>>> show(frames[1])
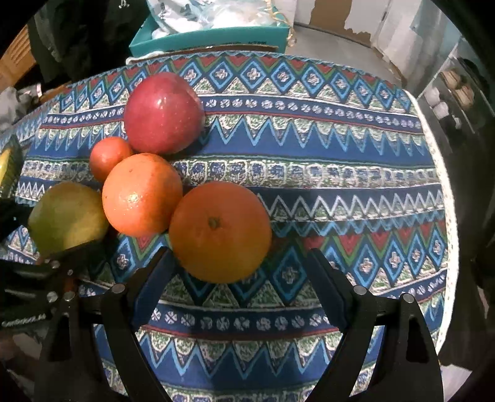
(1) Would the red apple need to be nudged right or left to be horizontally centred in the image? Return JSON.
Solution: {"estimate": "right"}
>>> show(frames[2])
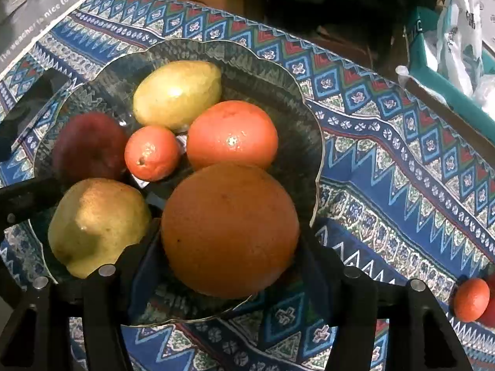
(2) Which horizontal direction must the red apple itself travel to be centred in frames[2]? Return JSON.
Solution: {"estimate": "right"}
